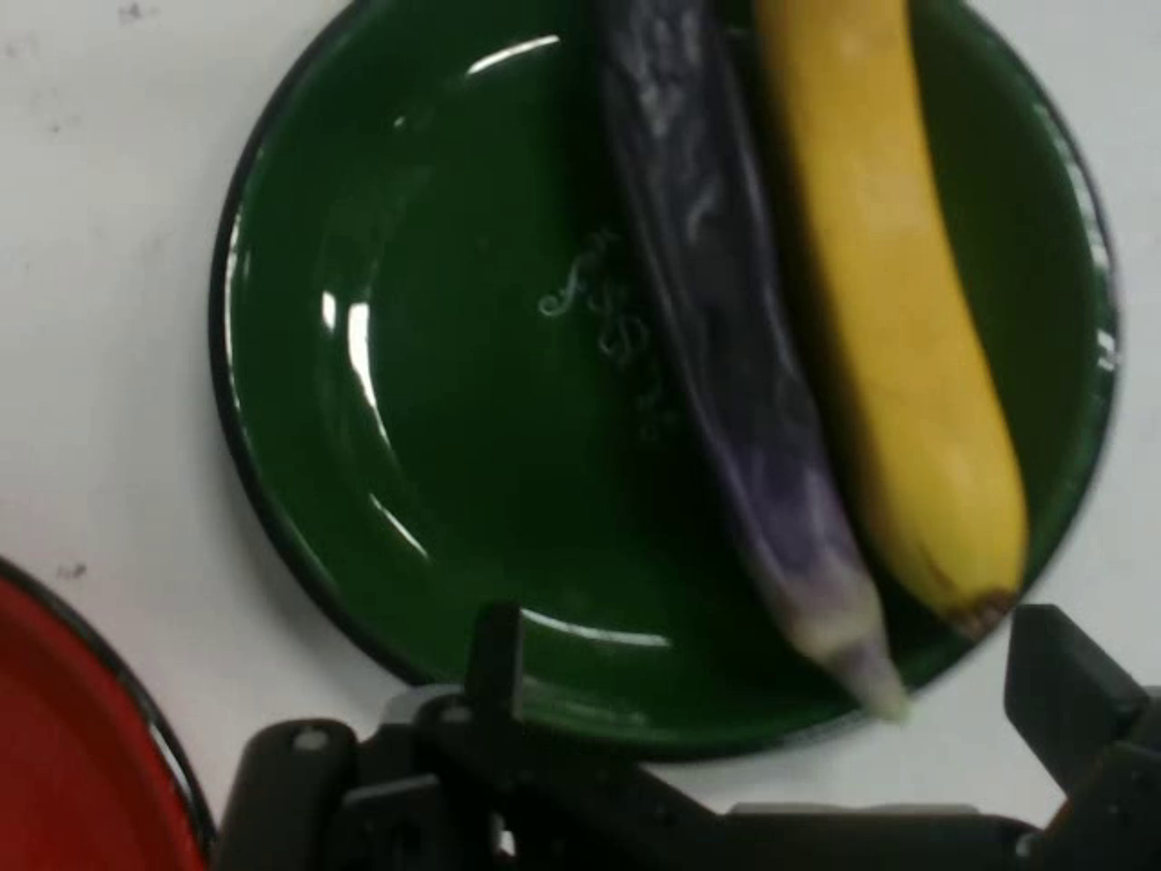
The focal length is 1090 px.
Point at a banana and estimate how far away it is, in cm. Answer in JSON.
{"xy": [898, 329], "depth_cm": 24.7}
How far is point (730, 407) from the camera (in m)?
0.253
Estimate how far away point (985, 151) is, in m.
0.274
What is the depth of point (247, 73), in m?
0.320
